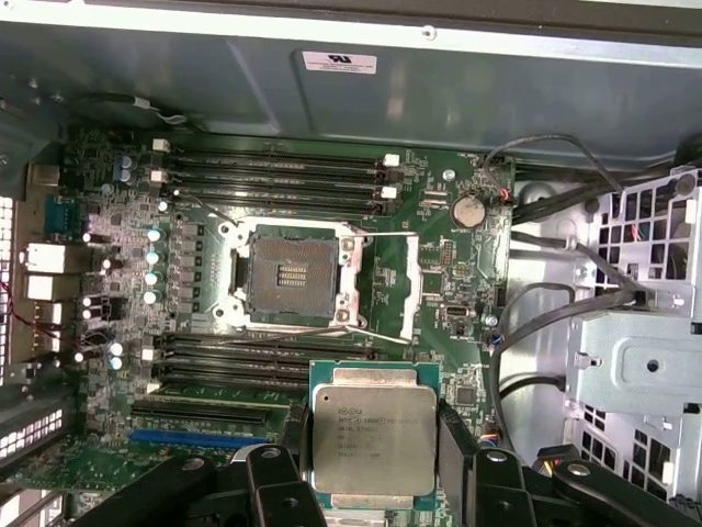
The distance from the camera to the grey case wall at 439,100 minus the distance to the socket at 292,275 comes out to -0.076 metres.
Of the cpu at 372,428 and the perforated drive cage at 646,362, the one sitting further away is the perforated drive cage.
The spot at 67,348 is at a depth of 0.287 metres.
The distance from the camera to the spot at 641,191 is 0.256 metres.
